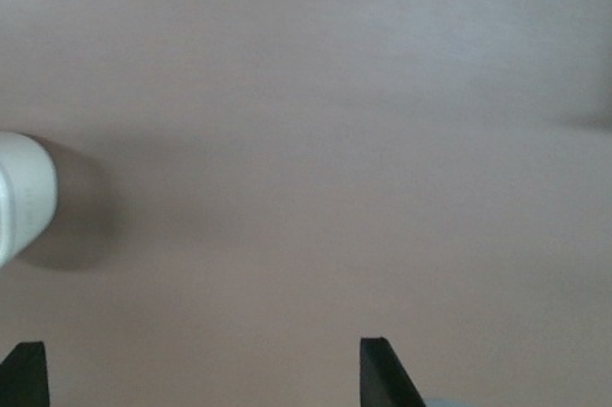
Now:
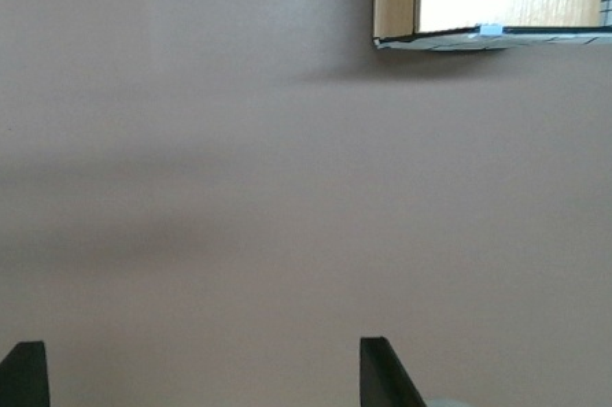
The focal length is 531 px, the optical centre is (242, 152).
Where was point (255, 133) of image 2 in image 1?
[508, 169]
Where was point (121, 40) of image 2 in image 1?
[392, 47]
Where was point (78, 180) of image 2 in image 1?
[310, 185]
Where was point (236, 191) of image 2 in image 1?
[473, 225]
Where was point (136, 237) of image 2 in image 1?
[355, 255]
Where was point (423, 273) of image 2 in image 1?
out of view
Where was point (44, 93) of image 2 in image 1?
[297, 89]
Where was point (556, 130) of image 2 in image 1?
out of view
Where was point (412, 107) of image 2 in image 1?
out of view
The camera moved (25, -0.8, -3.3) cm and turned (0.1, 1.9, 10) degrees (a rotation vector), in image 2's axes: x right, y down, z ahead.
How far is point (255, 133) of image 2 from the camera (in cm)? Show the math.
In image 1: (508, 169)
Lens distortion: small
Corrected for the turn = (508, 169) rotated by (-0.1, -1.9, -10) degrees = (485, 125)
Disparity in x = 485 - 255 = 230 px
Pixels from centre = 485 - 242 = 243 px
Depth = (focal length × move right - pixels from centre × move ahead) / disparity = (531 × 25 - 243 × (-3.3)) / 230 = (13275 - (-801.9)) / 230 = 14076.9 / 230 = 61.2 cm
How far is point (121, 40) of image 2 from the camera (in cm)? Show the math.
In image 1: (392, 47)
Lens distortion: small
Corrected for the turn = (392, 47) rotated by (-0.1, -1.9, -10) degrees = (353, 26)
Disparity in x = 353 - 121 = 232 px
Pixels from centre = 353 - 242 = 111 px
Depth = (focal length × move right - pixels from centre × move ahead) / disparity = (531 × 25 - 111 × (-3.3)) / 232 = (13275 - (-366.3)) / 232 = 13641.3 / 232 = 58.8 cm
